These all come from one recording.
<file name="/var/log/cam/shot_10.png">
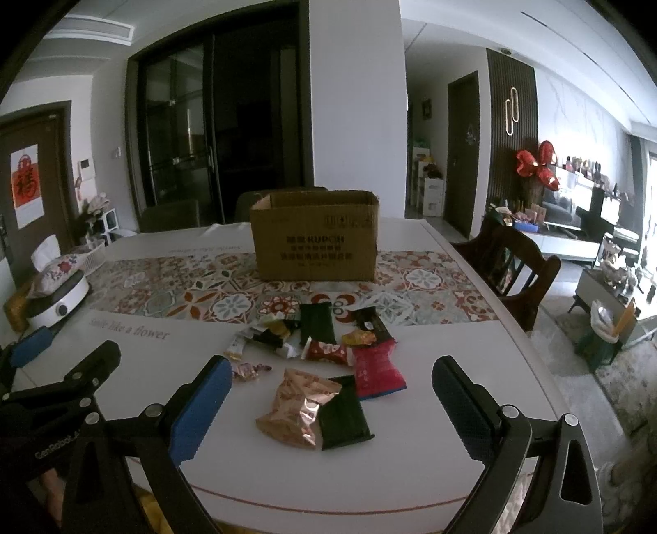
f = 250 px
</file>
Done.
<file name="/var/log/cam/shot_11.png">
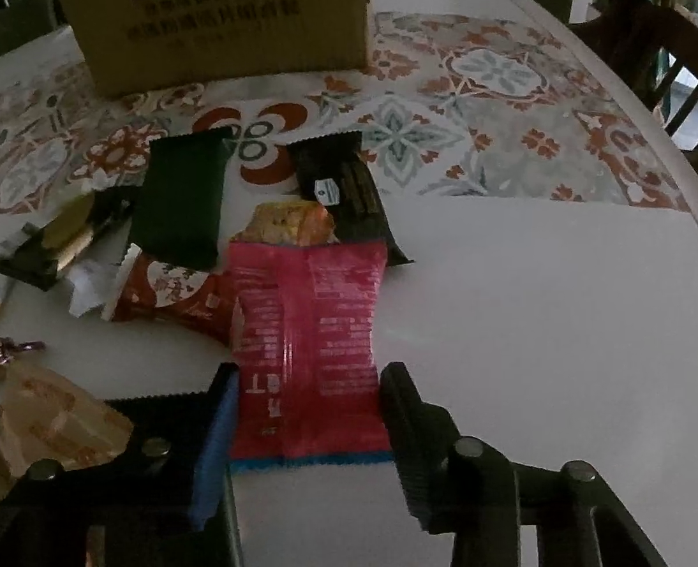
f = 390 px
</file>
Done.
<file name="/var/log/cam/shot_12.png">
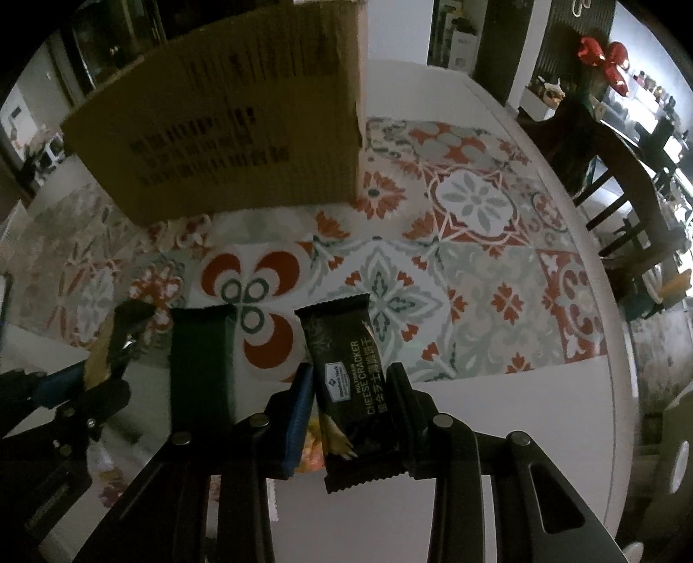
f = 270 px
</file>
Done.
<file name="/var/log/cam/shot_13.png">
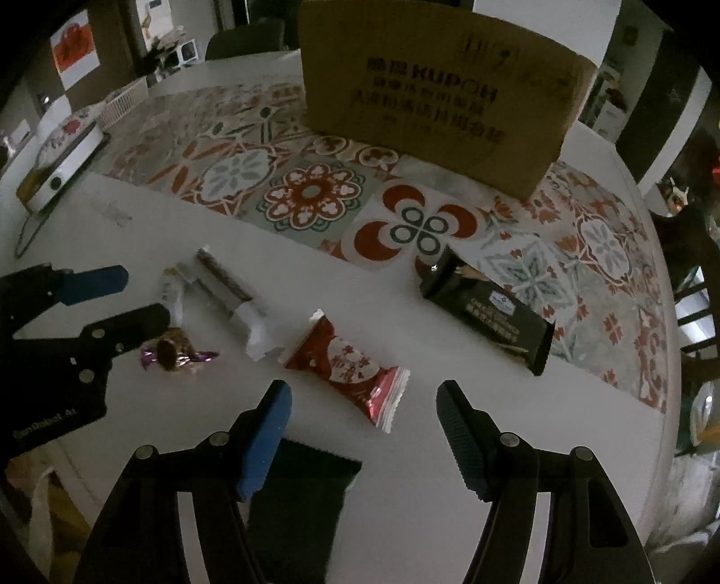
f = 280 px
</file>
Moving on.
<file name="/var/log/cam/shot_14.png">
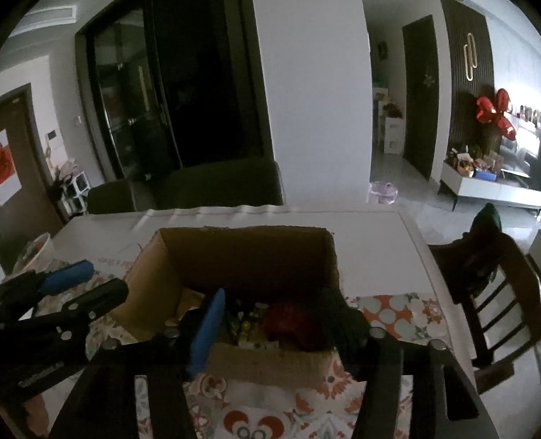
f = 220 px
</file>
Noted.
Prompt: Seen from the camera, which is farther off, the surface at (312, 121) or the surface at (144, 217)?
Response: The surface at (312, 121).

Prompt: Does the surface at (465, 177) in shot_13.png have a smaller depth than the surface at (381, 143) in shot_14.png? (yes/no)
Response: Yes.

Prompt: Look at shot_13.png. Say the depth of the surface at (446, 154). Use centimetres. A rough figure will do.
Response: 20 centimetres.

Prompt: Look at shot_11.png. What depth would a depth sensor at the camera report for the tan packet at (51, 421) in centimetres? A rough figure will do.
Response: 9 centimetres.

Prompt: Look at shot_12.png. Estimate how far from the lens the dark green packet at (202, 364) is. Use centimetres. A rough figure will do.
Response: 14 centimetres.

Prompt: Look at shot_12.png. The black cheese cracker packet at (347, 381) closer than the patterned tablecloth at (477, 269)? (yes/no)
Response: Yes.

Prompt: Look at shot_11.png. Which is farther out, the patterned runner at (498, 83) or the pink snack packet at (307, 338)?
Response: The patterned runner.

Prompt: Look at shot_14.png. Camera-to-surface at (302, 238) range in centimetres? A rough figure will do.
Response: 25 centimetres.

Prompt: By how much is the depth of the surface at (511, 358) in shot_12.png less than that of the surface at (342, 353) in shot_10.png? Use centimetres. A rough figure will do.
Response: 16 centimetres.

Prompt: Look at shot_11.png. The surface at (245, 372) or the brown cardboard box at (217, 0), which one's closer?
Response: The surface at (245, 372).

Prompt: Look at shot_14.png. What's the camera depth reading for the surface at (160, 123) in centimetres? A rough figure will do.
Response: 136 centimetres.

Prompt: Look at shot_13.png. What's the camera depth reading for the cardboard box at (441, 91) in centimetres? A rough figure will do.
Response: 15 centimetres.

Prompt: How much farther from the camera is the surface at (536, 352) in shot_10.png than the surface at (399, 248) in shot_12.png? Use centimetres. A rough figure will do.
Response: 10 centimetres.

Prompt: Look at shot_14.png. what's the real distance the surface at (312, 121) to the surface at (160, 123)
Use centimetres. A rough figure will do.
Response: 107 centimetres.

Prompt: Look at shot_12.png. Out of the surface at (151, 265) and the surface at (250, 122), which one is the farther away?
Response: The surface at (151, 265).

